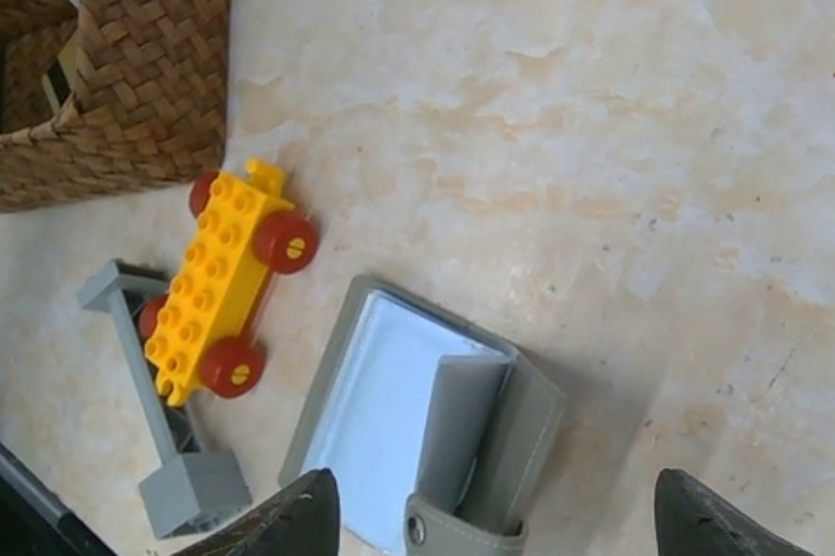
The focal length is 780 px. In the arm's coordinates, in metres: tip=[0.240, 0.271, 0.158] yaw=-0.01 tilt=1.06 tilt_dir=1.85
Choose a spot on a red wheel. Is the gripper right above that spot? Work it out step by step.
Red wheel: pixel (286, 238)
Where the gripper would land: (682, 478)
Error right in the picture ≈ -0.167 m
Error up in the picture ≈ 0.103 m
Picture right, in the arm's axes = (cos(yaw), sin(yaw)) = (cos(-0.01), sin(-0.01)) = (1.000, -0.010)
Picture up, in the arm's axes = (-sin(yaw), cos(yaw)) = (0.010, 1.000)
Move = error right · picture right + error up · picture up = -0.167 · (1.000, -0.010) + 0.103 · (0.010, 1.000) = (-0.166, 0.105) m
New position = tip + move = (0.240, 0.271) + (-0.166, 0.105) = (0.074, 0.376) m
Length of the move = √((-0.166)² + 0.105²) = 0.196 m
Lined up (within 0.02 m)? 0.196 ≥ 0.02, so no
